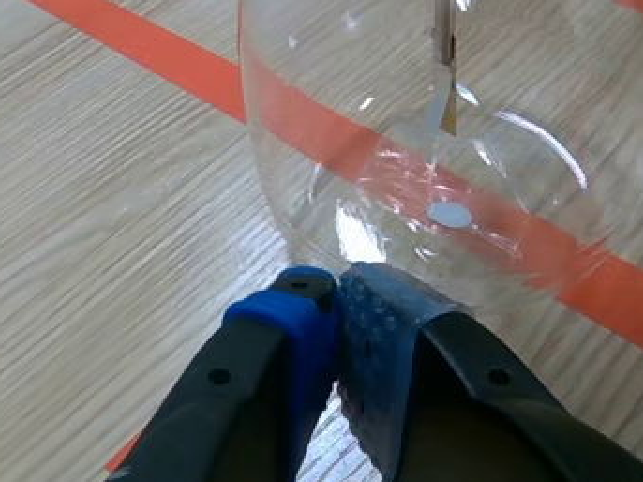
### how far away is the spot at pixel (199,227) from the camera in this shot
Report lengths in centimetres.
21.3

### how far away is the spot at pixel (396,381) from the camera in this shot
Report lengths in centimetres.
10.6

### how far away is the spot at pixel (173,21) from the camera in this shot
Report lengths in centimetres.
28.8

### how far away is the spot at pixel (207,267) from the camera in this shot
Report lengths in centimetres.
20.3

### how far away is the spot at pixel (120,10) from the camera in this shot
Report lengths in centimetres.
29.9

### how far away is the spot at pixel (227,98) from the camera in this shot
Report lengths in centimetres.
25.1

